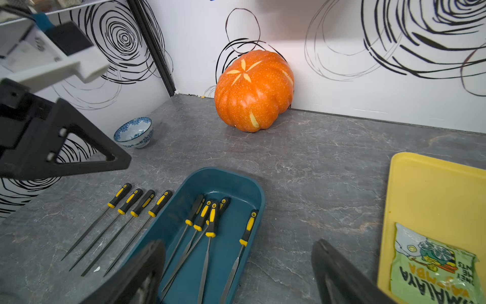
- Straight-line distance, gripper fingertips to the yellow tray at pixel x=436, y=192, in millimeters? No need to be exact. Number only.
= 400
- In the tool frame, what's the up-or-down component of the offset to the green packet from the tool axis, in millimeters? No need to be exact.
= 148 down
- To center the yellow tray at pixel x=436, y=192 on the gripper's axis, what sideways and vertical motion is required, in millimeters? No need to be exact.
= 344 right / 104 down
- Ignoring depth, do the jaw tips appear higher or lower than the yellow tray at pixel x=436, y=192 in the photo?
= lower
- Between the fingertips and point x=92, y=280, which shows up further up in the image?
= the fingertips
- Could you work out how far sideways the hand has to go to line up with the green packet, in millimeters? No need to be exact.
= 258 right
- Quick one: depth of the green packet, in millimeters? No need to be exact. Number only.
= 224
